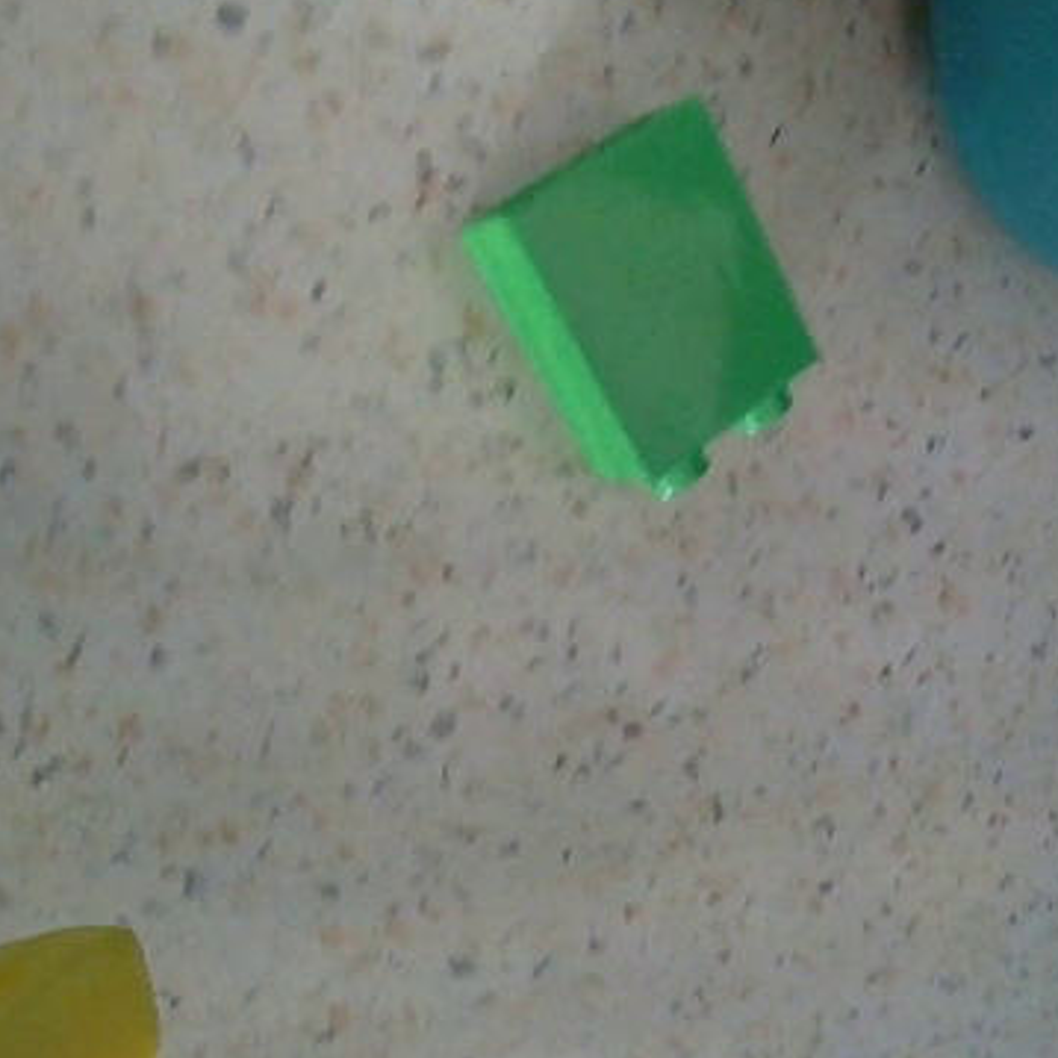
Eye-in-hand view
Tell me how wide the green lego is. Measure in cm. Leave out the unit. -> 3.3
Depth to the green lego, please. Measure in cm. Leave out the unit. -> 14.1
